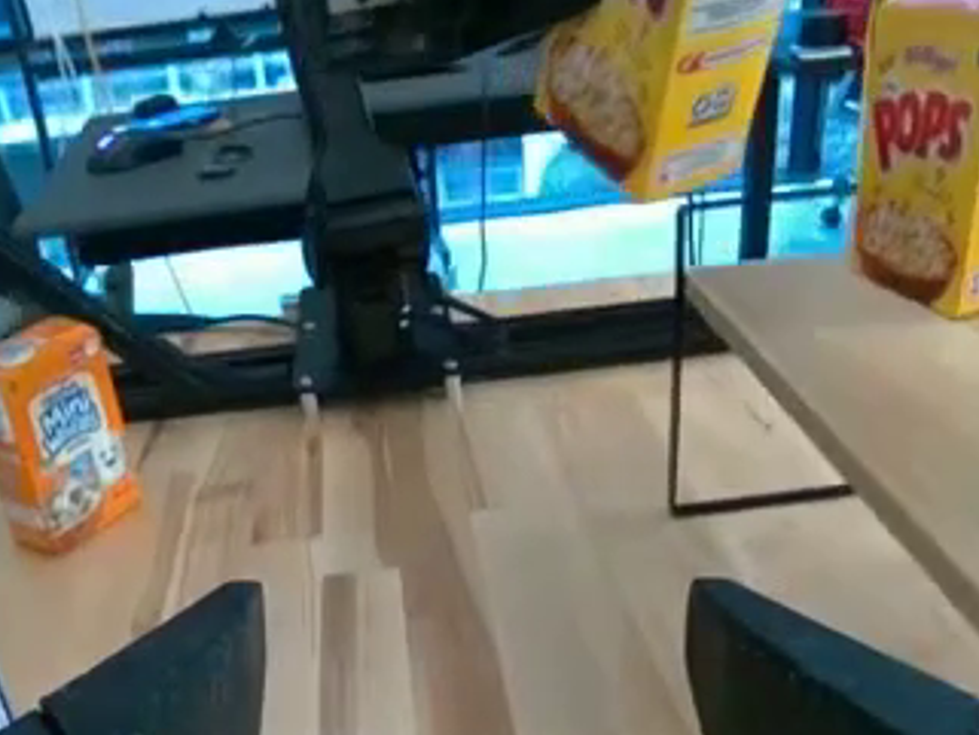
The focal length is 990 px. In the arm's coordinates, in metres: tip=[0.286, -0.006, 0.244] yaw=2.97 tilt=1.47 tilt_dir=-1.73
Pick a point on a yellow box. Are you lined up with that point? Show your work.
Yellow box: at (657, 62)
Where the gripper would land if lowered straight down: below the image
Offset right in the image ≈ 0.078 m
Offset up in the image ≈ 0.253 m
Image right, in the arm's axes = (cos(yaw), sin(yaw)) = (cos(2.97), sin(2.97)) = (-0.985, 0.171)
Image up, in the arm's axes = (-sin(yaw), cos(yaw)) = (-0.171, -0.985)
Move = offset right × image right + offset up × image up = 0.078 × (-0.985, 0.171) + 0.253 × (-0.171, -0.985) = (-0.120, -0.236) m
New position = tip + move = (0.286, -0.006) + (-0.120, -0.236) = (0.166, -0.242) m
Distance to move = √((-0.120)² + (-0.236)²) = 0.265 m
Lined up (within 0.02 m)? 0.265 ≥ 0.02, so no
